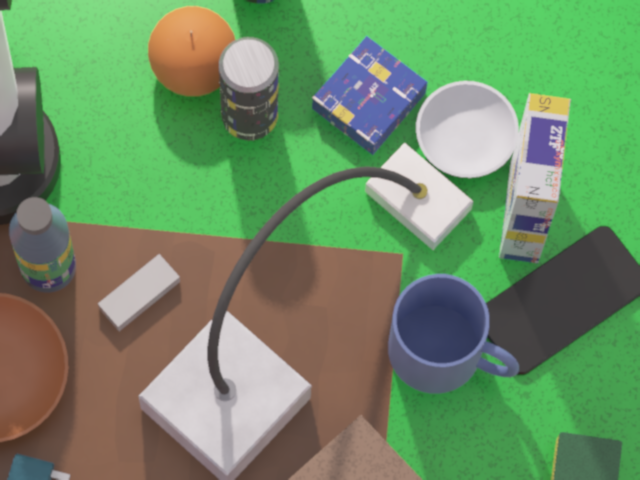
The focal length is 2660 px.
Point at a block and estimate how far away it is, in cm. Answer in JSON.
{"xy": [139, 292], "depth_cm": 241.7}
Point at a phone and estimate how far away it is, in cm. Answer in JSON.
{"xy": [564, 298], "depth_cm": 243.1}
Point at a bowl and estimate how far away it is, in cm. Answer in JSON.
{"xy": [467, 129], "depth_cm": 248.3}
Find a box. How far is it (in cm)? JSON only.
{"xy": [534, 178], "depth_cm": 228.2}
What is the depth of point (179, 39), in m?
2.428
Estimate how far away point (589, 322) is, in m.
2.424
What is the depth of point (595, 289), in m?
2.434
